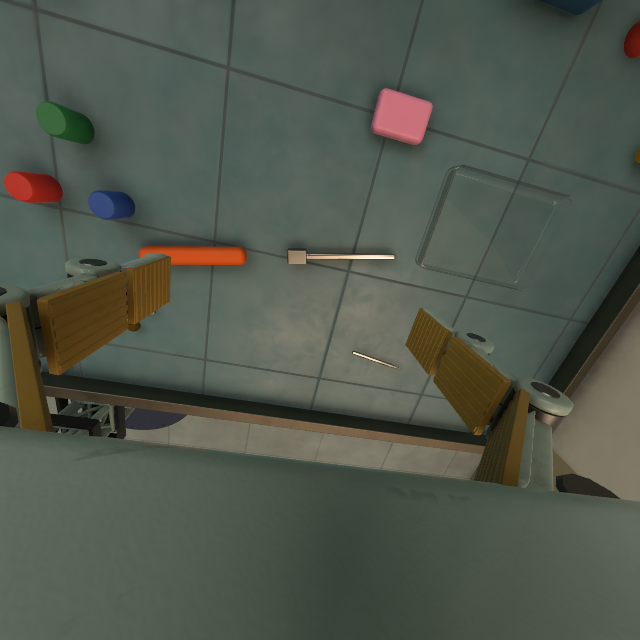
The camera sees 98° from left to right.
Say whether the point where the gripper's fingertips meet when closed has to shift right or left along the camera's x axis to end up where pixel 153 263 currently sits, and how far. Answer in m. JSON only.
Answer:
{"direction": "left", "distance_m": 0.082}

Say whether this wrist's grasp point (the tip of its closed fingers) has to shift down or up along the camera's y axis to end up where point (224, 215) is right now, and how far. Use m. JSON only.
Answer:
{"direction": "up", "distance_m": 0.119}

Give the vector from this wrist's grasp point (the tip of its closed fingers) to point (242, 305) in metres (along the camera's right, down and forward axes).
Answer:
(-0.094, -0.009, 0.190)

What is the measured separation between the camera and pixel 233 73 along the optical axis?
287 millimetres

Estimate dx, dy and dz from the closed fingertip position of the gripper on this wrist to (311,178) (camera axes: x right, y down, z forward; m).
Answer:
(0.005, -0.159, 0.131)

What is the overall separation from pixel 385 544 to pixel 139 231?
0.415 metres

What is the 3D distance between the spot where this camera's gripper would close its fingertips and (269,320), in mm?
210

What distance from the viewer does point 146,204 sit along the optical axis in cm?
33.2

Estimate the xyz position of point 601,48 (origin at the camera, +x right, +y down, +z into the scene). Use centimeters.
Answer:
(30.3, -29.3, 29.6)

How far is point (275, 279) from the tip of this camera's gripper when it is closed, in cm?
18.9

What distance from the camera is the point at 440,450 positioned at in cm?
158.5

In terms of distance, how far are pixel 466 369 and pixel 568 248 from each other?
380 mm

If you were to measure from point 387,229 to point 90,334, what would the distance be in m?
0.329

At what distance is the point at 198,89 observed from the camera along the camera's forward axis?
0.291 meters

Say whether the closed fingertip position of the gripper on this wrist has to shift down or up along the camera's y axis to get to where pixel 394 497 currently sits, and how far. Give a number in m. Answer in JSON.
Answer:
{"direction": "down", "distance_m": 0.031}

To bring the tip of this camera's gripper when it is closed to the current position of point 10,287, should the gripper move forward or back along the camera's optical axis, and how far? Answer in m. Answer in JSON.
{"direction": "back", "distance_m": 0.102}

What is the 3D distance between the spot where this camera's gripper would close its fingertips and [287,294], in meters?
0.191

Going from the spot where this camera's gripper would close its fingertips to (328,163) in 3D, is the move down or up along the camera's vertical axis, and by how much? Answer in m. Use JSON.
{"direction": "up", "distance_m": 0.174}

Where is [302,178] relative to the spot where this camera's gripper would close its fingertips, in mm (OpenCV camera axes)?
(-5, -159, 131)

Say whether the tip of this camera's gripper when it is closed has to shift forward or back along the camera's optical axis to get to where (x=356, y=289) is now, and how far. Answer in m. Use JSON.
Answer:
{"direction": "forward", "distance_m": 0.190}
